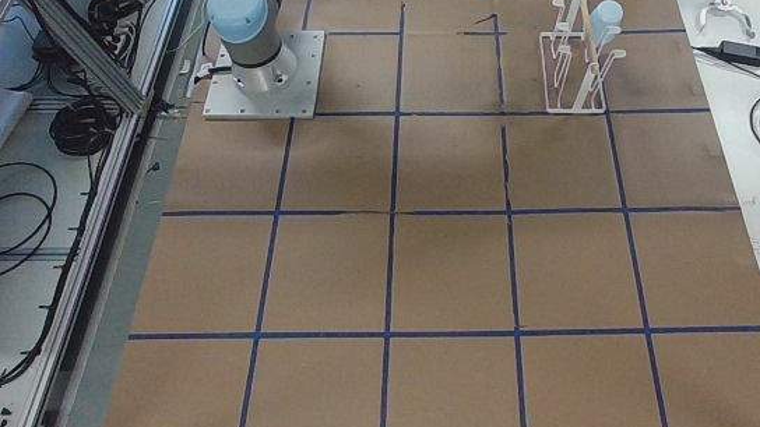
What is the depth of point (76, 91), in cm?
198.3
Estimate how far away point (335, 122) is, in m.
1.172
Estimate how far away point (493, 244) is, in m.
1.027
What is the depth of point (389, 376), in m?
0.911
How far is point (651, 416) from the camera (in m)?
0.872
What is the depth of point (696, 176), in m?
1.091
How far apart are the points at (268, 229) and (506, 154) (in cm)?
52.0
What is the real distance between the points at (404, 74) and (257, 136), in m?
0.364
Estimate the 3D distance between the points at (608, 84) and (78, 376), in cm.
185.5
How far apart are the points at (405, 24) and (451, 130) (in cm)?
33.4
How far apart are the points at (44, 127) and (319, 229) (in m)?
1.544
